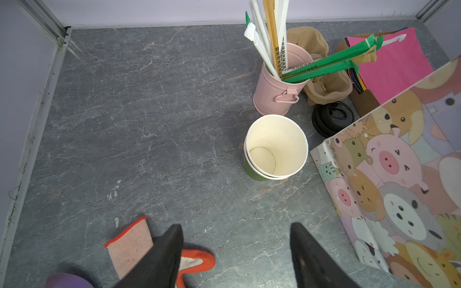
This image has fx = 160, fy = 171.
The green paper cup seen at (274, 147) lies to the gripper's right.
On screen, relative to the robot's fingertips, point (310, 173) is higher.
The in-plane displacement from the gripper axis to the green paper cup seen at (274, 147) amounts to 8.1 centimeters to the right and 6.0 centimeters down.
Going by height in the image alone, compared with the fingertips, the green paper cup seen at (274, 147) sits higher.
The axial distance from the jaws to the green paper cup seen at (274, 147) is 21.1 centimeters.
